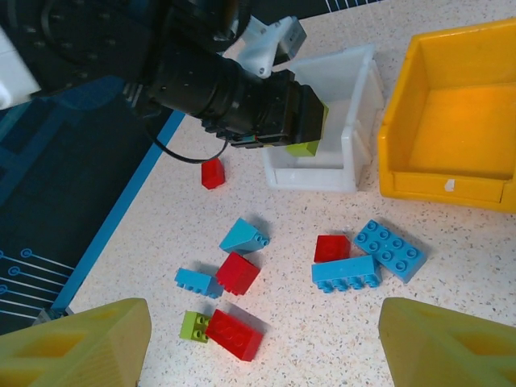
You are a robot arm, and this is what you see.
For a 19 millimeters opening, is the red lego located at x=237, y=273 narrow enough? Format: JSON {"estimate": false}
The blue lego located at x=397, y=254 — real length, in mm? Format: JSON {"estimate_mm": 65}
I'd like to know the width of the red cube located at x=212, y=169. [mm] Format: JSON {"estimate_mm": 38}
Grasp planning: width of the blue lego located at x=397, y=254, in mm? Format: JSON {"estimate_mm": 31}
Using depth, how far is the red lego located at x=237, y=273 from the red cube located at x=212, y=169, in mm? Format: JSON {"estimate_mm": 199}
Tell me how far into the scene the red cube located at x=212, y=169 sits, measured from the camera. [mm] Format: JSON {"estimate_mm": 516}
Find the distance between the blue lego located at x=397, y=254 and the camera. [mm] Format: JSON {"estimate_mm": 304}
